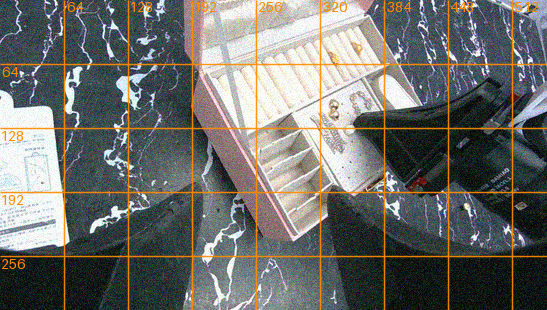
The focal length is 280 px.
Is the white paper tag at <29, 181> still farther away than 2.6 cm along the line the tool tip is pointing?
Yes.

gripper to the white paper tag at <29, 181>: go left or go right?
For the white paper tag at <29, 181>, it's left.

